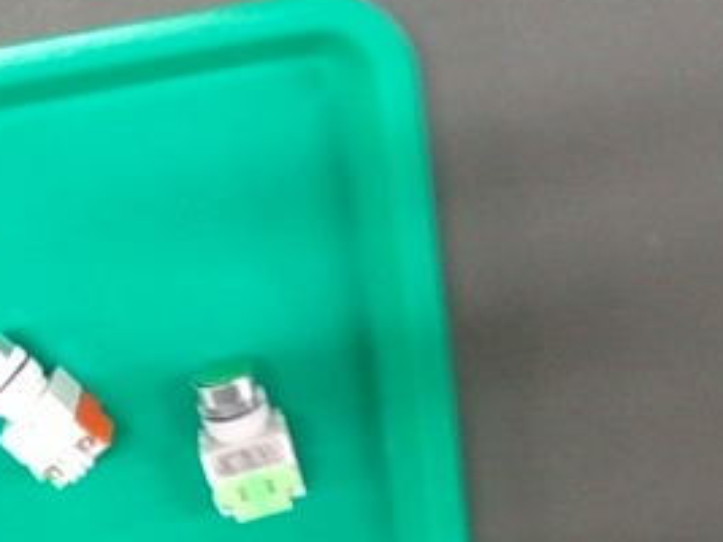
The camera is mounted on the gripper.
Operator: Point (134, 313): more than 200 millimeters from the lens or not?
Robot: Yep
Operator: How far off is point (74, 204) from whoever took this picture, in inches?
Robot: Around 16.5 inches.
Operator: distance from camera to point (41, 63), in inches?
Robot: That's 15.1 inches.
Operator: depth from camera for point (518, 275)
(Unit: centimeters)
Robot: Roughly 45.9 centimeters from the viewpoint.
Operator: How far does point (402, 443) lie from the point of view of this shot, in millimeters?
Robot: 453 millimeters from the camera.
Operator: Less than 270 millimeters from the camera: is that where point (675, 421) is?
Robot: Nope
